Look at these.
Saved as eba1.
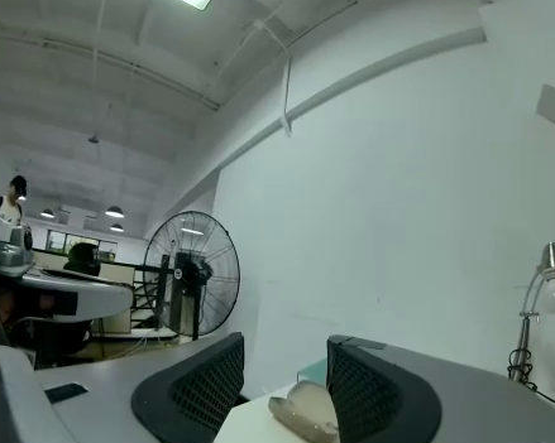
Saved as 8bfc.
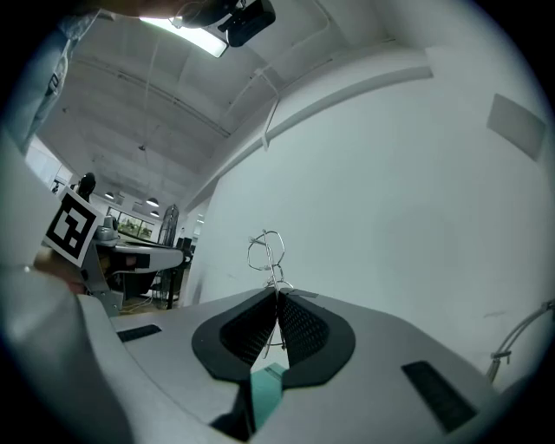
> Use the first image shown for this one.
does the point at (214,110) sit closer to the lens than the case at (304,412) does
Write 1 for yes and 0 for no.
0
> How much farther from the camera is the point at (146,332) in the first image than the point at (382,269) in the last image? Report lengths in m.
1.79 metres
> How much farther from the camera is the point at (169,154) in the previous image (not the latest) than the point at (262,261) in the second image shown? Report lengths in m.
3.33 metres
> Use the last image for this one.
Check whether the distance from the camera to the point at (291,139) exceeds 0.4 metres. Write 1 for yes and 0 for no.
1
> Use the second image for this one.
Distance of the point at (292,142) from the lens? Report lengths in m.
0.75 metres
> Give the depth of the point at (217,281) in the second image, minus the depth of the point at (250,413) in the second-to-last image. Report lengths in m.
0.46 metres
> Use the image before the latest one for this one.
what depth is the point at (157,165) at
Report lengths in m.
4.21 metres
